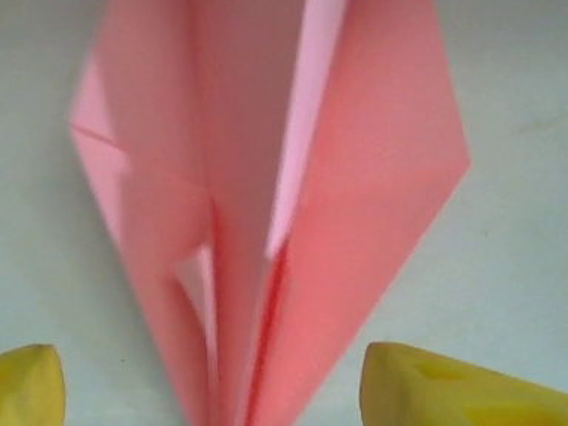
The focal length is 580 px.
(1) How much does the wrist need to advance for the fingertips to be even with the paper plane seen at x=275, y=173? I need it in centimetres. No need to be exact.
Solution: approx. 7 centimetres
(2) Gripper needs to go left or right to reach the paper plane seen at x=275, y=173?
Solution: right
